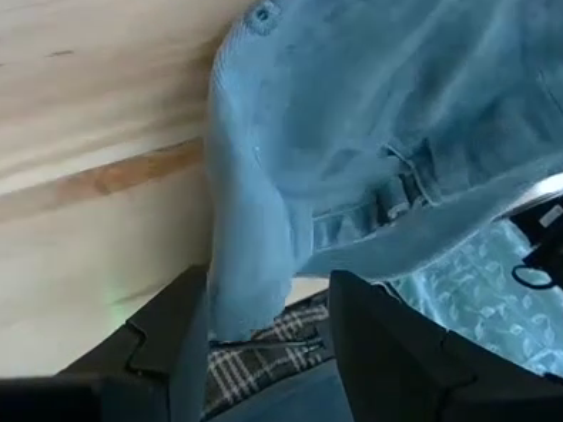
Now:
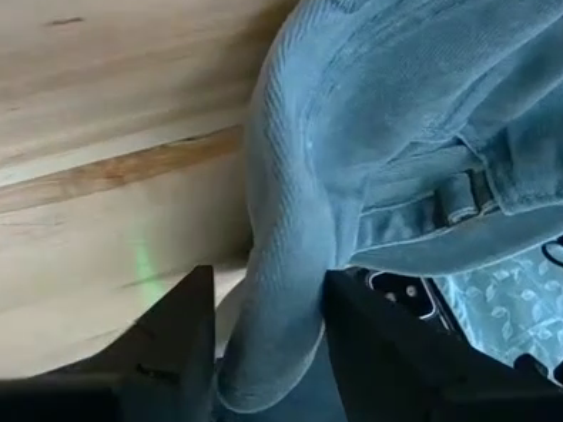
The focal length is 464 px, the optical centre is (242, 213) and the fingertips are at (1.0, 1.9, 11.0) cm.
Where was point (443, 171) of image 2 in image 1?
[382, 178]
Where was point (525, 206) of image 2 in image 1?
[446, 196]
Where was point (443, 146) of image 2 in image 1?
[377, 155]
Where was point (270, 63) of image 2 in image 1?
[215, 79]
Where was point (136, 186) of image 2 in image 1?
[119, 195]
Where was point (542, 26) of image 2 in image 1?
[419, 45]
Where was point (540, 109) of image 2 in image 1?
[450, 119]
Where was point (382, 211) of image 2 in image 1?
[334, 216]
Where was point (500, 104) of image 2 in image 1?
[413, 115]
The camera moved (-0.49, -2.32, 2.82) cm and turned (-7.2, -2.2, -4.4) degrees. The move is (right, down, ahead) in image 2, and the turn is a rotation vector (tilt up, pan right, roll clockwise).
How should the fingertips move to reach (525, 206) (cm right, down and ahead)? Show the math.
Same point in image 1: (446, 196)
Lens distortion: small
Corrected for the turn = (446, 196) rotated by (7.2, 2.2, 4.4) degrees = (473, 153)
Parallax in y = 153 - 206 = -53 px
Pixels from centre = 153 - 213 = -60 px
Depth = (focal length × move down - pixels from centre × move ahead) / parallax = (464 × (-2.32) - (-60) × 2.82) / (-53) = (-1076.48 - (-169.2)) / (-53) = -907.28 / (-53) = 17.1 cm
Right of the camera = (x - centre x) × depth / focal length = (525 - 242) × 17.1 / 464 = 10.4 cm
Down from the camera = (y - centre y) × depth / focal length = (206 - 213) × 17.1 / 464 = -0.3 cm
Offset = (right, down, depth) - fingertips = (10.4, -0.3, 17.1) - (1.0, 1.9, 11.0) = (9.4, -2.2, 6.1) cm
Between the fingers? no
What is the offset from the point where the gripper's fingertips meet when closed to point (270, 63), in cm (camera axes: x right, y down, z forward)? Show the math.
Same point in image 1: (215, 79)
Lens distortion: small
Corrected for the turn = (215, 79) rotated by (7.2, 2.2, 4.4) degrees = (245, 12)
Parallax in y = 12 - 63 = -51 px
Pixels from centre = 12 - 213 = -201 px
Depth = (focal length × move down - pixels from centre × move ahead) / parallax = (464 × (-2.32) - (-201) × 2.82) / (-51) = (-1076.48 - (-566.82)) / (-51) = -509.66 / (-51) = 10.0 cm
Right of the camera = (x - centre x) × depth / focal length = (270 - 242) × 10.0 / 464 = 0.6 cm
Down from the camera = (y - centre y) × depth / focal length = (63 - 213) × 10.0 / 464 = -3.2 cm
Offset = (right, down, depth) - fingertips = (0.6, -3.2, 10.0) - (1.0, 1.9, 11.0) = (-0.4, -5.1, -1.0) cm
Between the fingers? no
